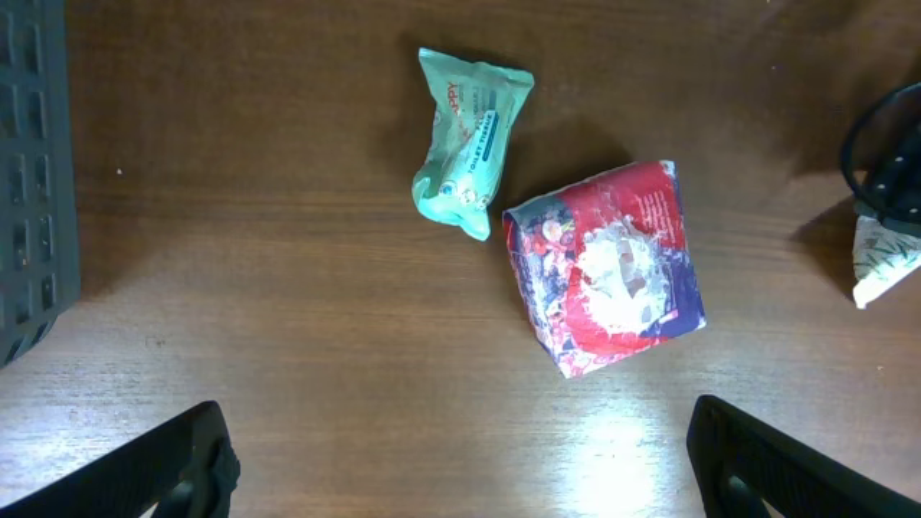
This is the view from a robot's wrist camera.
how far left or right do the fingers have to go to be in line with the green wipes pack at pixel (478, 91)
1.1 centimetres to the right.
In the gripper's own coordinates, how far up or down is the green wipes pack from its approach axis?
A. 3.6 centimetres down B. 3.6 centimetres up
B.
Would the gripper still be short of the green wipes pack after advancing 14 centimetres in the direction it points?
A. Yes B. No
A.
